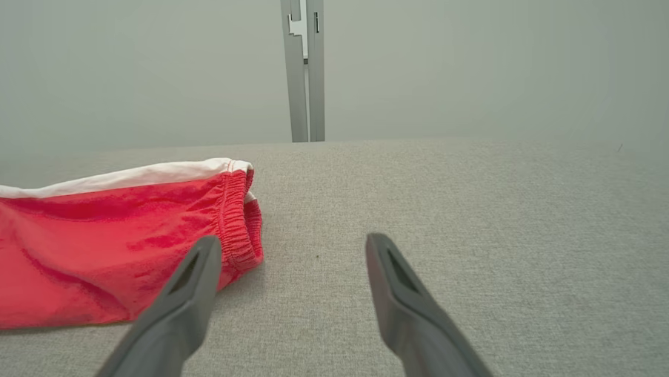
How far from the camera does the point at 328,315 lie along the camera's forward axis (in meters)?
0.237

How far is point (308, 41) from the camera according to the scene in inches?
29.21

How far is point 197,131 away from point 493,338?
29.46 inches

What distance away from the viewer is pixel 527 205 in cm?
35.6

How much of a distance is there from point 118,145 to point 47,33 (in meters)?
0.268

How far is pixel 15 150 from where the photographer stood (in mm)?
812

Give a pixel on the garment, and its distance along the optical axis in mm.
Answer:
(81, 254), 237 mm

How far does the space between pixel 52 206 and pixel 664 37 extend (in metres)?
1.020

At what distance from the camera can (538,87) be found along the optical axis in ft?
2.611

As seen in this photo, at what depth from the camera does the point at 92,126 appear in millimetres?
796

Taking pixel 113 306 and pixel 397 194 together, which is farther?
pixel 397 194

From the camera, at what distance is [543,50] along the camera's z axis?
0.763 meters

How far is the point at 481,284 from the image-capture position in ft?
0.872

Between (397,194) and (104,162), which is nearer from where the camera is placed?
(397,194)

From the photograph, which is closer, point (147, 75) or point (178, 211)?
point (178, 211)

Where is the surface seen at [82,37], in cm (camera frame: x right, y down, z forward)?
(-52.5, -32.0, 70.6)

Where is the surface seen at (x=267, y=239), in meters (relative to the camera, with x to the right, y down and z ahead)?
(-0.057, 0.043, 0.300)

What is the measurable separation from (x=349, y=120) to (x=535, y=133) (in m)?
0.393
